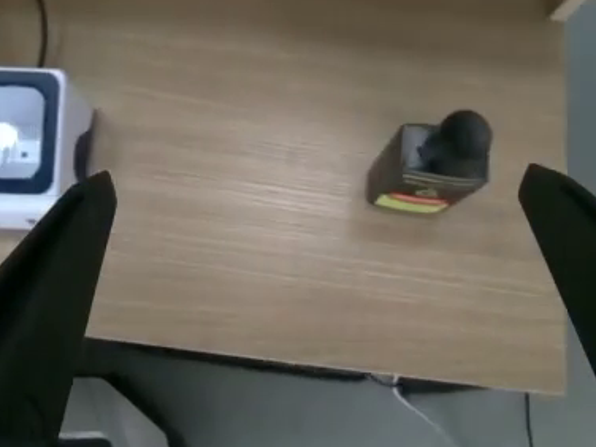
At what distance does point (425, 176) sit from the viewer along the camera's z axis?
1.187 ft

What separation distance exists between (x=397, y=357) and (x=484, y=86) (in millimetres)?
257

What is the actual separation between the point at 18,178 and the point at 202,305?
16.7 centimetres

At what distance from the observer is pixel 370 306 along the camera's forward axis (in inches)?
17.00

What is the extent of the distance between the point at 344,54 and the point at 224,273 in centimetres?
22.1

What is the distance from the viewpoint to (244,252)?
16.73 inches

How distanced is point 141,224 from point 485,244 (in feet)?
0.958

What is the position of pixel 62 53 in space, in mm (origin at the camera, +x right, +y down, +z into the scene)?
(-201, -145, 429)

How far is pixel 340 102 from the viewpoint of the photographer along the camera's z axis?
0.456 meters

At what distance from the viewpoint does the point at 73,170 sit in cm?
40.2

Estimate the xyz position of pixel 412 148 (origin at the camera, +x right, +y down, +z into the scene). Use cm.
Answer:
(7.9, -5.2, 36.4)

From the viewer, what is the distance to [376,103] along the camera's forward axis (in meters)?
0.461

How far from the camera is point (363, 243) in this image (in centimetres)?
44.1

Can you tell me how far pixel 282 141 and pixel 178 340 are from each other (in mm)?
185

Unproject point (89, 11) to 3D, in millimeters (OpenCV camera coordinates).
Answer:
(-181, -184, 437)

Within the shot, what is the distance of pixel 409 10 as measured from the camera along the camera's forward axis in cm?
48.0

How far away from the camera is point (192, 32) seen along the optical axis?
17.58 inches

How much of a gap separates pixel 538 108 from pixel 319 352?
300 millimetres
